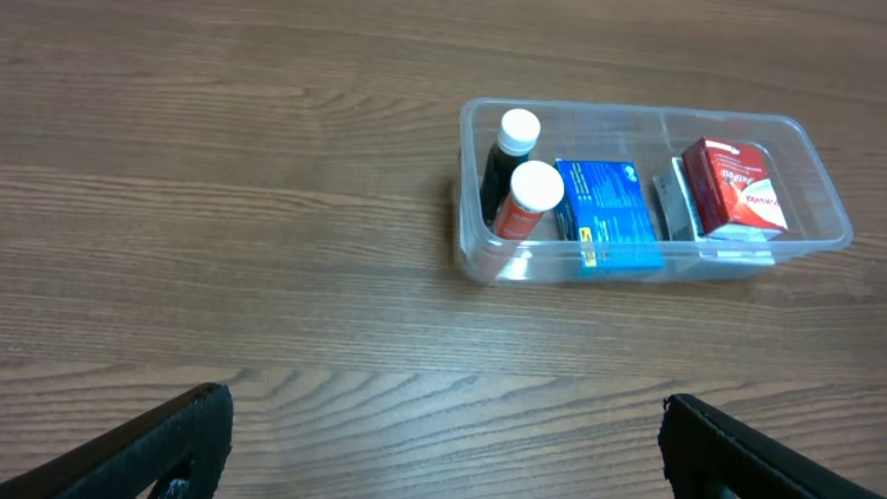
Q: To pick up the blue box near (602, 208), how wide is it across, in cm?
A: I'd put it at 8.2 centimetres.
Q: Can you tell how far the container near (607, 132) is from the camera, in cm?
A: Roughly 39.8 centimetres.
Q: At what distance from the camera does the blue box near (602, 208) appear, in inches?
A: Looks like 15.9 inches.
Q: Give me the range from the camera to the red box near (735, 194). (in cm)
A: It's 38.2 centimetres away.
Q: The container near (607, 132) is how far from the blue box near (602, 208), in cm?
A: roughly 6.7 centimetres
